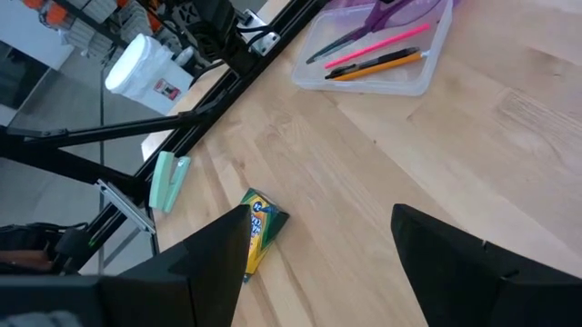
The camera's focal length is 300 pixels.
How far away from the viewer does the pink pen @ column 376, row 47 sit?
Maybe 43.3 cm.
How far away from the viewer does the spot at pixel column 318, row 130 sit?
Maybe 44.2 cm.
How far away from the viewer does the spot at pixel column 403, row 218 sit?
Maybe 9.6 cm.
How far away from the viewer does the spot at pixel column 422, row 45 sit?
Maybe 39.1 cm.
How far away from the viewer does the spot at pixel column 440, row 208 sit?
Maybe 30.6 cm.
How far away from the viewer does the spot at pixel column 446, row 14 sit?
Maybe 35.2 cm.
